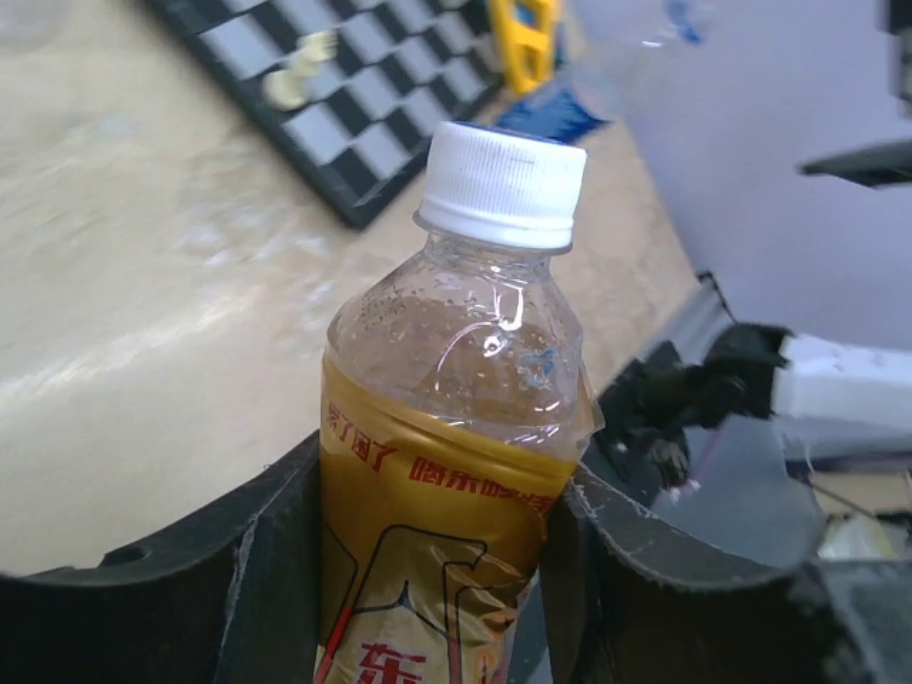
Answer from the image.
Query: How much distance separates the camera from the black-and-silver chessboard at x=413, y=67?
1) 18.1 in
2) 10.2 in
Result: 1
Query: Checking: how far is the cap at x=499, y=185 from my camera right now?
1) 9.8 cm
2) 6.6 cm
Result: 1
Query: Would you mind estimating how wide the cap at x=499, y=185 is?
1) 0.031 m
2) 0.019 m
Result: 2
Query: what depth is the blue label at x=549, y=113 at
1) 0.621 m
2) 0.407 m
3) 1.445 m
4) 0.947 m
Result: 2
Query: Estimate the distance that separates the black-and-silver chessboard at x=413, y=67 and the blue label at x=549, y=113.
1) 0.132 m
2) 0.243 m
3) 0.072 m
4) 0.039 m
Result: 1
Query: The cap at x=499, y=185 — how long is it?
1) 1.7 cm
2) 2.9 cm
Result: 2
